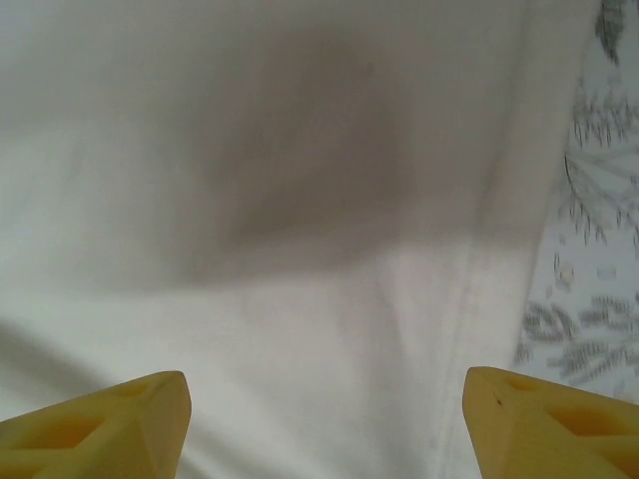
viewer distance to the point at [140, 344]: 5.4 inches.
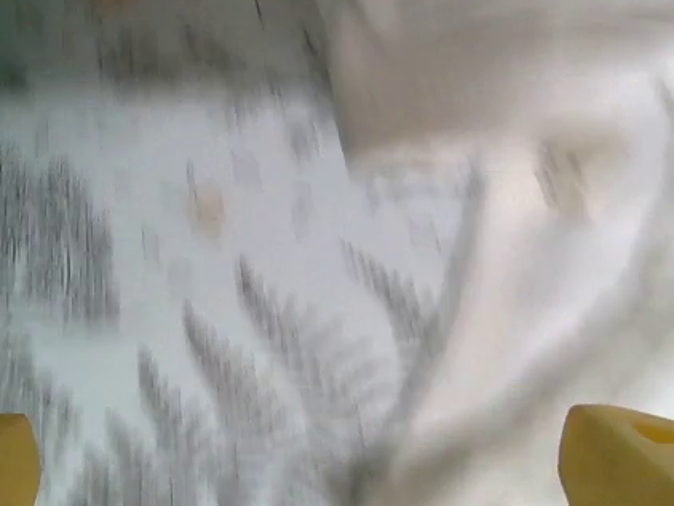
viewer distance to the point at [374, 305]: 7.0 inches.
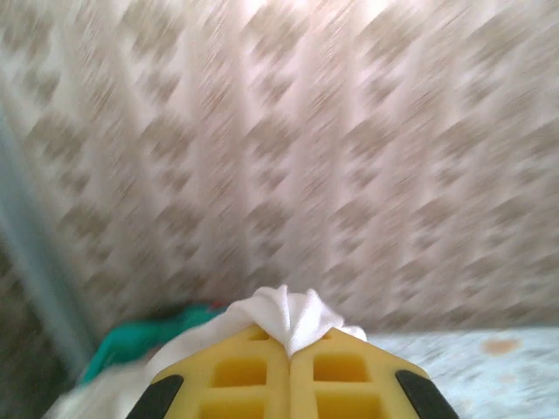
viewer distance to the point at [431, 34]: 16.5 inches.
